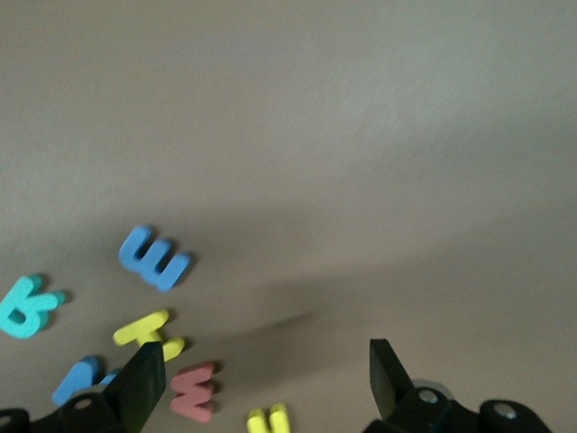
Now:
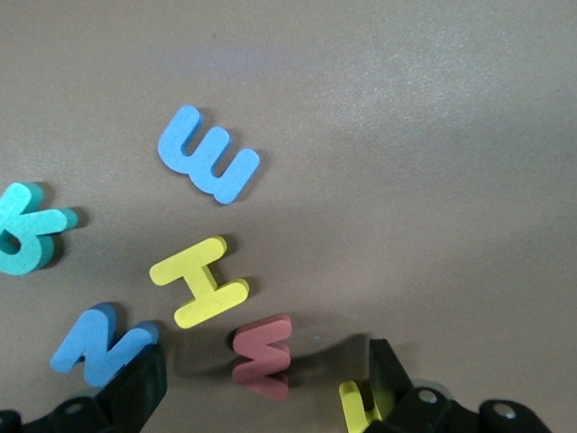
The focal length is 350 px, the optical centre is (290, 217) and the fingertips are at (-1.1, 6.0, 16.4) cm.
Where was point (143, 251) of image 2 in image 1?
[110, 321]
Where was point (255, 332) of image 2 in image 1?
[187, 375]
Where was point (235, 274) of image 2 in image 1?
[174, 335]
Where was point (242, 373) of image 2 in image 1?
[177, 403]
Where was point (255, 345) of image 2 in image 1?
[187, 384]
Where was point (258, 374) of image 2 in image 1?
[188, 404]
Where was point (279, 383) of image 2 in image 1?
[204, 410]
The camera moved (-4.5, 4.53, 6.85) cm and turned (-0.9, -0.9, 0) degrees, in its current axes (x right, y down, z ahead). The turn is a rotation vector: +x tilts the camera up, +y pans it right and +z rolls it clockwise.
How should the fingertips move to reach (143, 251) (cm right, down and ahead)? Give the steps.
In image 1: (110, 321)
Lens distortion: small
Corrected for the turn = (110, 321) rotated by (0.9, 0.9, 0) degrees = (118, 314)
Shift in y = 314 - 251 = 63 px
Pixels from centre = 314 - 217 = 97 px
Depth = (focal length × move down - pixels from centre × move ahead) / shift = (350 × 4.53 - 97 × 6.85) / 63 = (1585.5 - 664.45) / 63 = 921.05 / 63 = 14.6 cm
Right of the camera = (x - centre x) × depth / focal length = (143 - 290) × 14.6 / 350 = -6.1 cm
Down from the camera = (y - centre y) × depth / focal length = (251 - 217) × 14.6 / 350 = 1.4 cm
From the fingertips = (right, down, depth) - fingertips = (-6.1, 1.4, 14.6) - (-1.1, 6.0, 16.4) = (-5.0, -4.6, -1.8) cm
Between the fingers? no
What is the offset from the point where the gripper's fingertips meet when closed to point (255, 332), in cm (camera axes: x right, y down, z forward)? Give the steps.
In image 1: (187, 375)
Lens distortion: small
Corrected for the turn = (187, 375) rotated by (0.9, 0.9, 0) degrees = (194, 368)
Shift in x = 194 - 255 = -61 px
Pixels from centre = 194 - 290 = -96 px
Depth = (focal length × move right - pixels from centre × move ahead) / shift = (350 × (-4.5) - (-96) × 6.85) / (-61) = (-1575 - (-657.6)) / (-61) = -917.4 / (-61) = 15.0 cm
Right of the camera = (x - centre x) × depth / focal length = (255 - 290) × 15.0 / 350 = -1.5 cm
Down from the camera = (y - centre y) × depth / focal length = (332 - 217) × 15.0 / 350 = 4.9 cm
From the fingertips = (right, down, depth) - fingertips = (-1.5, 4.9, 15.0) - (-1.1, 6.0, 16.4) = (-0.4, -1.1, -1.4) cm
Between the fingers? maybe
